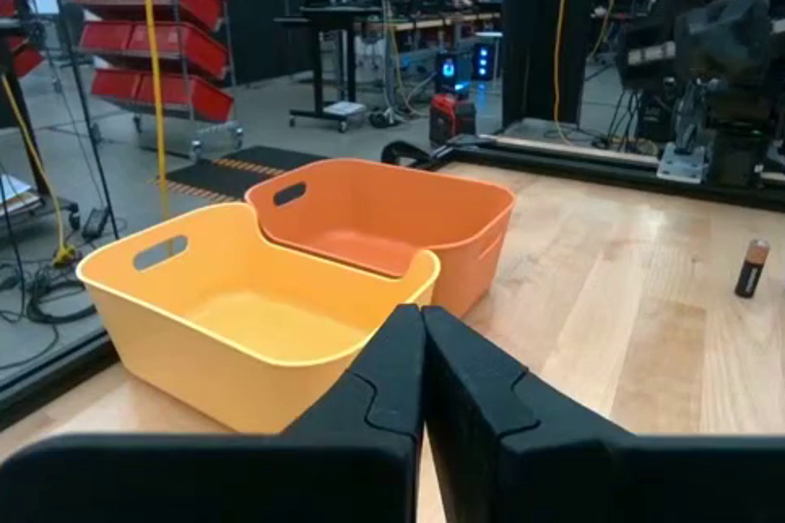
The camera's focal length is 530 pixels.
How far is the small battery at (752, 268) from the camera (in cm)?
44.8
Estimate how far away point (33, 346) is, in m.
1.749
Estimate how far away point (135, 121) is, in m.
4.583
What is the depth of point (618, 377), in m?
0.345
